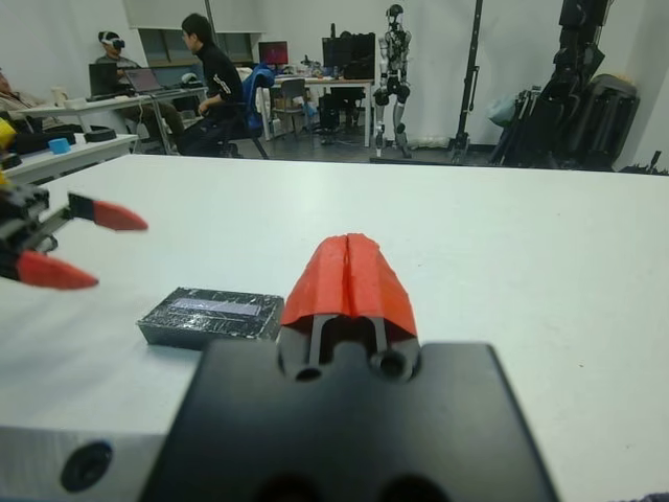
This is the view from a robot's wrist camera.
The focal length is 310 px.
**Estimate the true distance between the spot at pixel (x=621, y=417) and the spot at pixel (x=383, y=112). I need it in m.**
3.51 meters

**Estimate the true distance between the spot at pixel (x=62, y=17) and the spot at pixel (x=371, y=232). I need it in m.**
3.87 meters

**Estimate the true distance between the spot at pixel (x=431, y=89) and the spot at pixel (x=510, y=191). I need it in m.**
3.06 meters

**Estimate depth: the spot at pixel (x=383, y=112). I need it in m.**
3.24 meters

